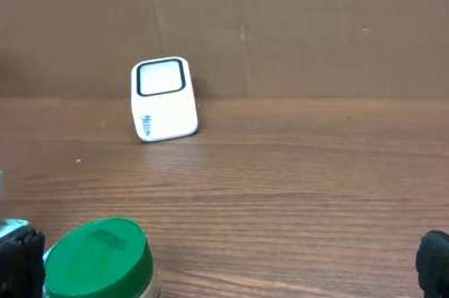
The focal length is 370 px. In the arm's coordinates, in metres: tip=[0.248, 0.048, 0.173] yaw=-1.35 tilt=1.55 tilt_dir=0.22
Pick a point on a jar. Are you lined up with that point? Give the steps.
Jar: at (101, 280)
Going straight down, the gripper lands: below the picture
Offset right in the picture ≈ -0.093 m
Offset up in the picture ≈ 0.083 m
Picture right, in the arm's axes = (cos(yaw), sin(yaw)) = (cos(-1.35), sin(-1.35)) = (0.219, -0.976)
Picture up, in the arm's axes = (-sin(yaw), cos(yaw)) = (0.976, 0.219)
Move = offset right × picture right + offset up × picture up = -0.093 × (0.219, -0.976) + 0.083 × (0.976, 0.219) = (0.061, 0.109) m
Target = tip + move = (0.248, 0.048) + (0.061, 0.109) = (0.309, 0.157) m
Length of the move = √(0.061² + 0.109²) = 0.125 m
Lined up (within 0.02 m)? 0.125 ≥ 0.02, so no
